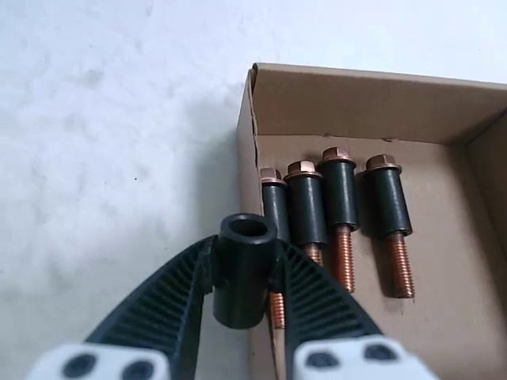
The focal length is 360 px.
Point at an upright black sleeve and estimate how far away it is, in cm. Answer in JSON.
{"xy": [242, 264], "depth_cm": 11.8}
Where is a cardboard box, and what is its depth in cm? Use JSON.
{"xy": [356, 98], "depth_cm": 19.0}
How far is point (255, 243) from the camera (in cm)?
11.4
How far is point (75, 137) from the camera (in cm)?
19.0
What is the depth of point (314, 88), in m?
0.180
